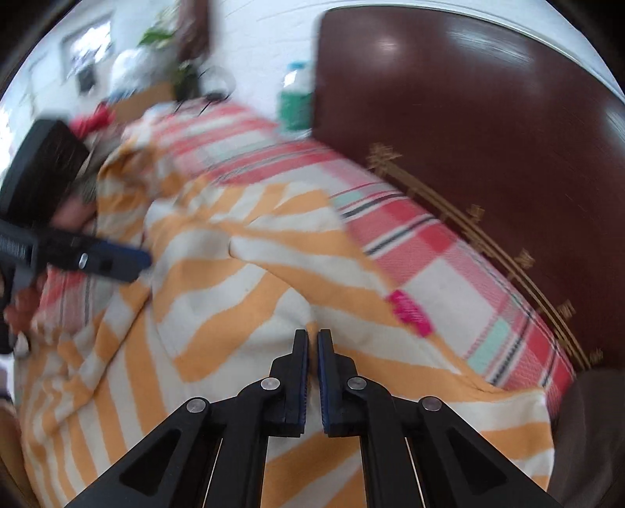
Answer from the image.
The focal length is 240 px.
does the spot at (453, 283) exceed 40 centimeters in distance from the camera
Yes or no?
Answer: no
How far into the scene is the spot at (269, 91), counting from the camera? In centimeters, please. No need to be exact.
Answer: It's roughly 47 centimeters from the lens.
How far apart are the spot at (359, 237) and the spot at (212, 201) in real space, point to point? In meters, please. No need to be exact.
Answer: Roughly 0.16 meters in a straight line.
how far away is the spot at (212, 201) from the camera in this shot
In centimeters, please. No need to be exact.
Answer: Depth: 24 centimeters.
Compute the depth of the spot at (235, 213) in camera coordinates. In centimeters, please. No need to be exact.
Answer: Close to 22 centimeters.
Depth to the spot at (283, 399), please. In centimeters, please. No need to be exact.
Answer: I'd estimate 7 centimeters.
